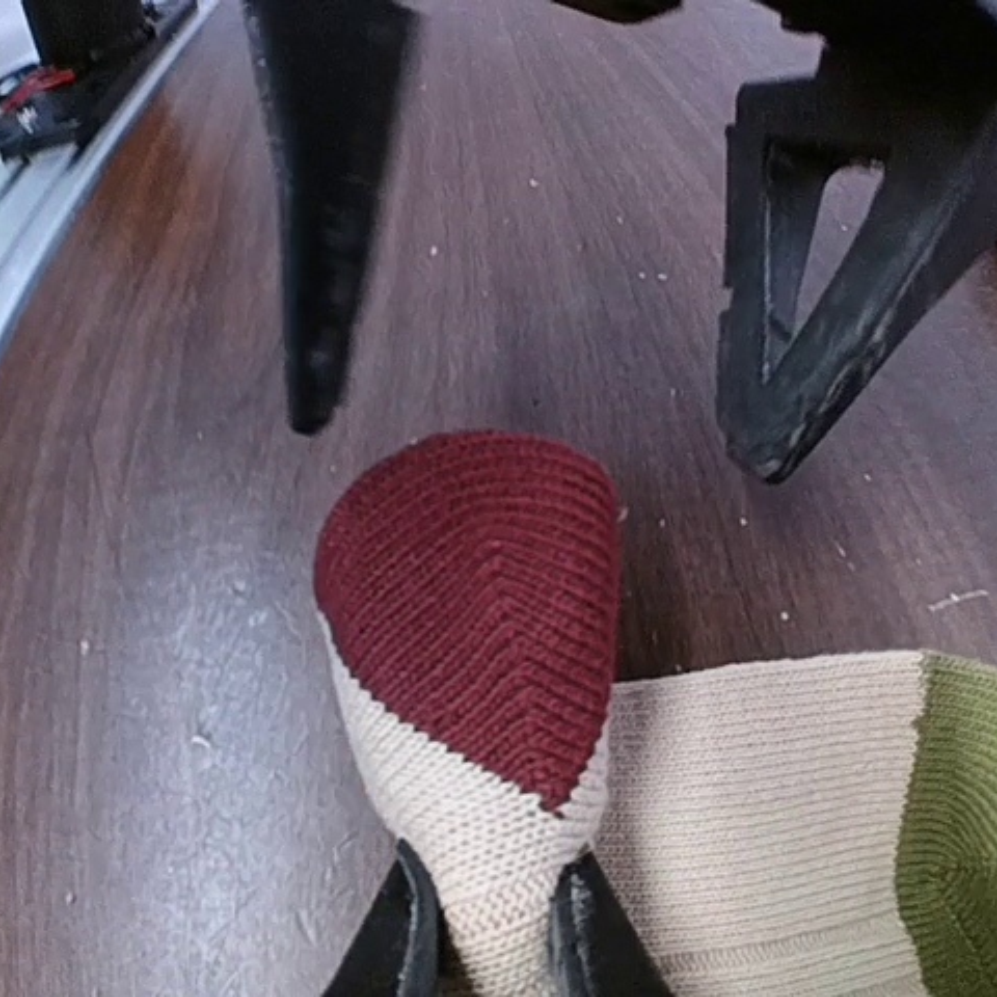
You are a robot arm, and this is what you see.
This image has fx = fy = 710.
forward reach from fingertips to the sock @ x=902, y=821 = 0.005m
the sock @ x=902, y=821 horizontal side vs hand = Right
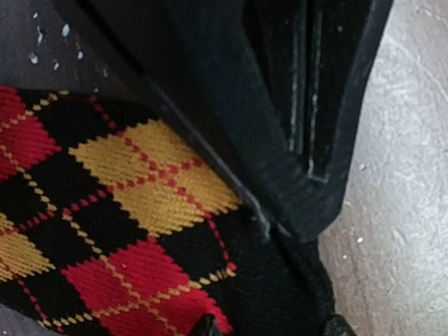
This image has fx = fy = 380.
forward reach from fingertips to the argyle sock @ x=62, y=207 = 0.019m
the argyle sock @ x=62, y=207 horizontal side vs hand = Left
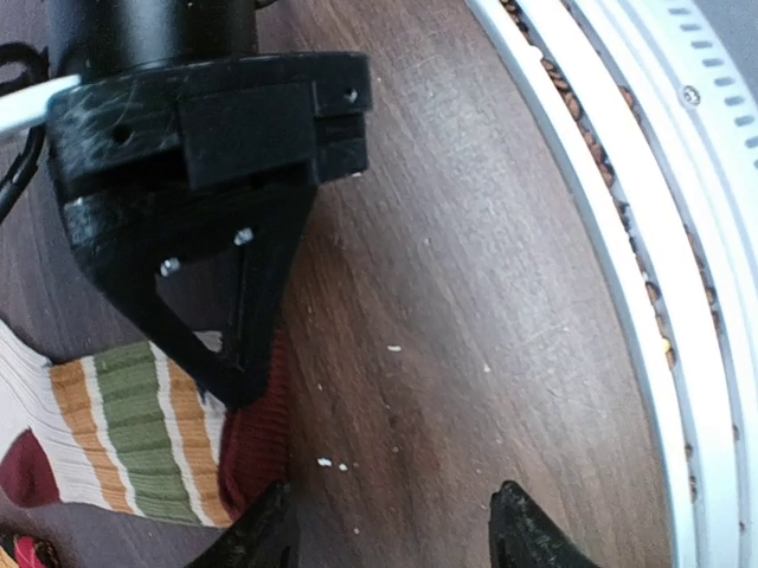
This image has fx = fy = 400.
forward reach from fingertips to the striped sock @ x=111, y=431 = 0.043m
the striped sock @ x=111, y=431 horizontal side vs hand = Left
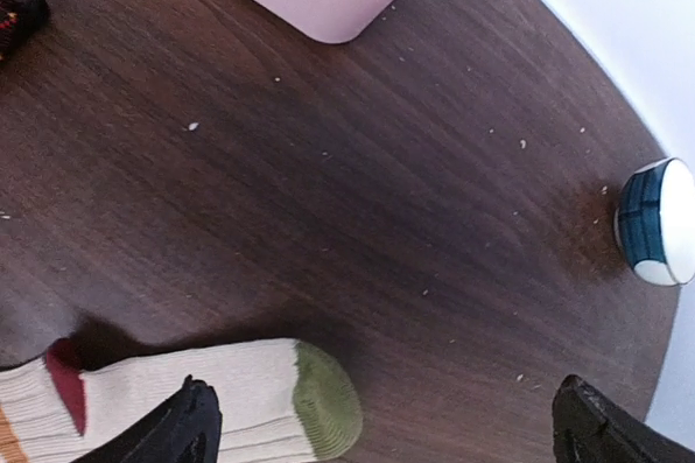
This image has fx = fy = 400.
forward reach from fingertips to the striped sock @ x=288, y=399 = 0.061m
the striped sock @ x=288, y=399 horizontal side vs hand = Left
